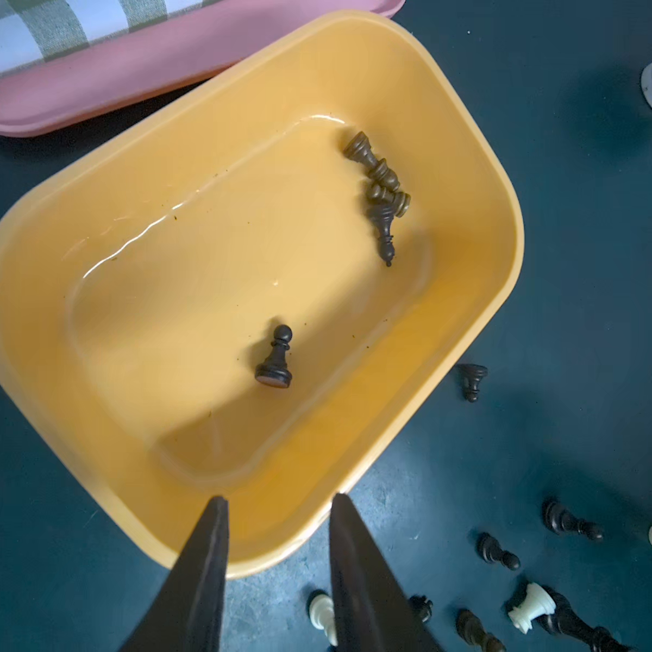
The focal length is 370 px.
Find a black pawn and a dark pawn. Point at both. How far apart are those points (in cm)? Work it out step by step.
Black pawn: pixel (490, 551), depth ≈ 24.0 cm
Dark pawn: pixel (273, 374), depth ≈ 20.5 cm
Gap in the image plane ≈ 18.3 cm
Depth gap = 24.0 - 20.5 = 3.5 cm
Straight-line distance = sqrt(gap in the image plane^2 + depth gap^2) = sqrt(18.3^2 + 3.5^2) = 18.6 cm
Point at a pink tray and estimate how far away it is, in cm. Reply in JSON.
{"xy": [175, 52], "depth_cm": 21.1}
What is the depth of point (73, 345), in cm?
18.2
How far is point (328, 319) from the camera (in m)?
0.226
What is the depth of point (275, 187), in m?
0.226
